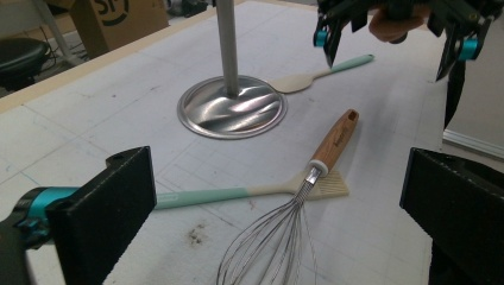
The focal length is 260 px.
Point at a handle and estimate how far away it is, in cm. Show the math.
Location: (326, 156)
Endpoints: (327, 136), (344, 147)
Apparent span = √((344 − 327)² + (147 − 136)²) = 20 px
Real span ≈ 2.1 cm
Depth = focal length × real span / apparent span = 260 × 2.1 / 20 = 27.3 cm
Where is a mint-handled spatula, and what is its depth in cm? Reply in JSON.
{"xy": [289, 84], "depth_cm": 38.3}
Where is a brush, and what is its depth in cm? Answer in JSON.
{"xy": [329, 188], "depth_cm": 24.2}
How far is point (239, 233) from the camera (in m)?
0.21
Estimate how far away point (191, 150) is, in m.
0.29
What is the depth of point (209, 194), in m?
0.24
